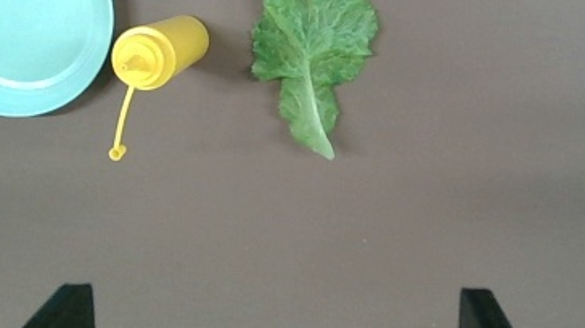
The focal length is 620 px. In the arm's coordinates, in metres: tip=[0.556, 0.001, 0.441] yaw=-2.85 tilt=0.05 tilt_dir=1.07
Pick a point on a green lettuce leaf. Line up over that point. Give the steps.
Green lettuce leaf: pixel (310, 34)
Where the gripper would land: (322, 72)
Error right in the image ≈ -0.010 m
Error up in the image ≈ 0.036 m
Image right, in the arm's axes = (cos(yaw), sin(yaw)) = (cos(-2.85), sin(-2.85)) = (-0.958, -0.287)
Image up, in the arm's axes = (-sin(yaw), cos(yaw)) = (0.287, -0.958)
Move = error right × image right + error up × image up = -0.010 × (-0.958, -0.287) + 0.036 × (0.287, -0.958) = (0.020, -0.032) m
Goal = tip + move = (0.556, 0.001) + (0.020, -0.032) = (0.576, -0.031) m
Length of the move = √(0.020² + (-0.032)²) = 0.038 m
Lined up before the move (within 0.02 m)? 0.038 ≥ 0.02, so no
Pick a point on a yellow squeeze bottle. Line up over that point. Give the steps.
Yellow squeeze bottle: pixel (163, 52)
Where the gripper would land: (322, 72)
Error right in the image ≈ -0.112 m
Error up in the image ≈ 0.036 m
Image right, in the arm's axes = (cos(yaw), sin(yaw)) = (cos(-2.85), sin(-2.85)) = (-0.958, -0.287)
Image up, in the arm's axes = (-sin(yaw), cos(yaw)) = (0.287, -0.958)
Move = error right × image right + error up × image up = -0.112 × (-0.958, -0.287) + 0.036 × (0.287, -0.958) = (0.118, -0.002) m
Goal = tip + move = (0.556, 0.001) + (0.118, -0.002) = (0.674, -0.001) m
Length of the move = √(0.118² + (-0.002)²) = 0.118 m
Lined up before the move (within 0.02 m)? 0.118 ≥ 0.02, so no
